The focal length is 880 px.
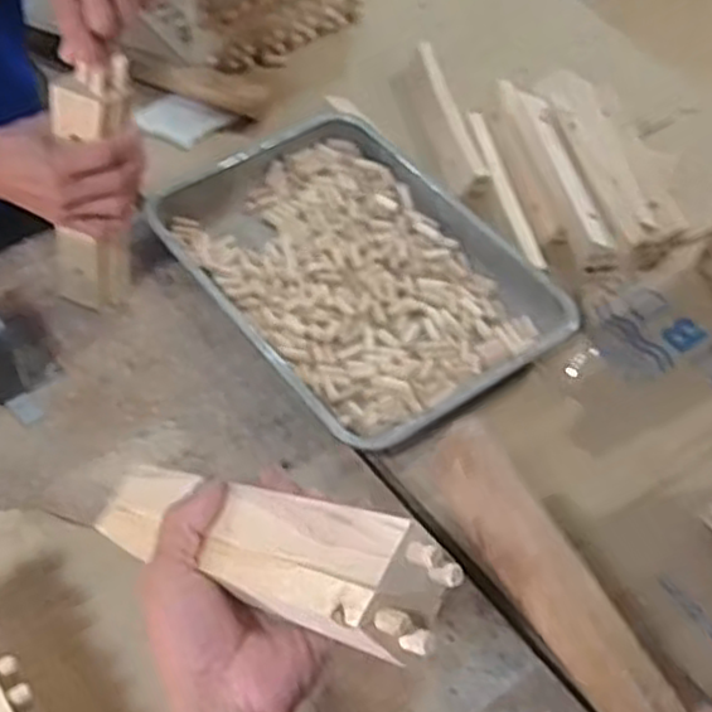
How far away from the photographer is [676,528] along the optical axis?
81.6 centimetres

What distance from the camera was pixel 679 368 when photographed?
931 mm

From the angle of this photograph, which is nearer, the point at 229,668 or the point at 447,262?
the point at 229,668

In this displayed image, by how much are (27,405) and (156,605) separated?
421 mm

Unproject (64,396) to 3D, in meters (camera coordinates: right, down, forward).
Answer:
(-0.276, 0.038, 0.809)

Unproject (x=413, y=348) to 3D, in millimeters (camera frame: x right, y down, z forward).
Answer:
(54, -6, 888)

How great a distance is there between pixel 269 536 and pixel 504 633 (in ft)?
1.14

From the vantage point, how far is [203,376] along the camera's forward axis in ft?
2.77

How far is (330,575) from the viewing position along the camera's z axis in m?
0.40

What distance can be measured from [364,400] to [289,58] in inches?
22.16

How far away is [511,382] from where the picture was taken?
893 mm

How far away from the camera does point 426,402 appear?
835 mm

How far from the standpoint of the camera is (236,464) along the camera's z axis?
0.80 m

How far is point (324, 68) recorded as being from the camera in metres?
1.17

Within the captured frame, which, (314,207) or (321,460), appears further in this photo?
(314,207)

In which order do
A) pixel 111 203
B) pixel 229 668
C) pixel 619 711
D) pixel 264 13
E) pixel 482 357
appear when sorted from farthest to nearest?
pixel 264 13 → pixel 482 357 → pixel 111 203 → pixel 619 711 → pixel 229 668

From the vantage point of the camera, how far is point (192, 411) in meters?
0.82

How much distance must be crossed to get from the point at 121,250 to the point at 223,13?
421mm

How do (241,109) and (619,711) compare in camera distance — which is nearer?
(619,711)

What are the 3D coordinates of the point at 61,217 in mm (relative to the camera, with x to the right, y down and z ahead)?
(-257, -119, 754)

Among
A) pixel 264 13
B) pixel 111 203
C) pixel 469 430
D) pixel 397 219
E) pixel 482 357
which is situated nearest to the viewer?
pixel 469 430

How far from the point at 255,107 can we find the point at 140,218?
0.785 ft

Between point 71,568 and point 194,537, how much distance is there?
28.5 cm
